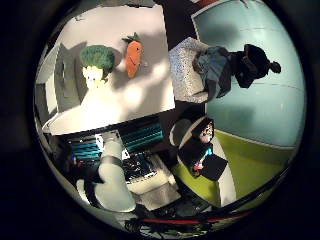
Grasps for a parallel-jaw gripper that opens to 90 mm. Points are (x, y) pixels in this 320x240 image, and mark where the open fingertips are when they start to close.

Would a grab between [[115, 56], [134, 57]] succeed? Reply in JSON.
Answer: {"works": false, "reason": "finger_hits_object"}

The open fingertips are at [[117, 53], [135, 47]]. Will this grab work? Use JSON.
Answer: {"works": false, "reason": "finger_hits_object"}

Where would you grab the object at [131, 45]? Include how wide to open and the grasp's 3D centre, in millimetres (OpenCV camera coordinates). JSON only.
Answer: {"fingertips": [[123, 58], [142, 60]], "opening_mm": 83, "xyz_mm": [-154, -180, 267]}

